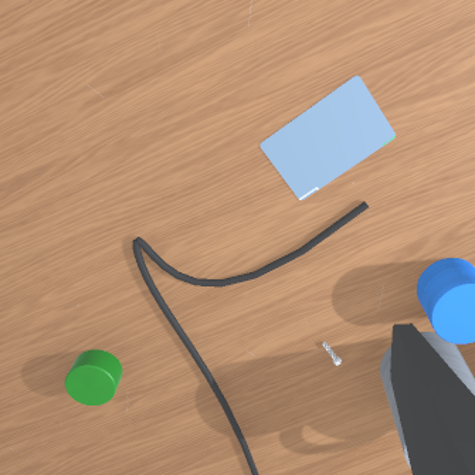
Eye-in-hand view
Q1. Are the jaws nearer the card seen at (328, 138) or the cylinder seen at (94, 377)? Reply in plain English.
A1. Closer one's the card.

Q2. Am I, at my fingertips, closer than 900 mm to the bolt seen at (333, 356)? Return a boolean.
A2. True

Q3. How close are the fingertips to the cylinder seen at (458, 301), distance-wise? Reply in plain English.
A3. About 317 mm straight-line.

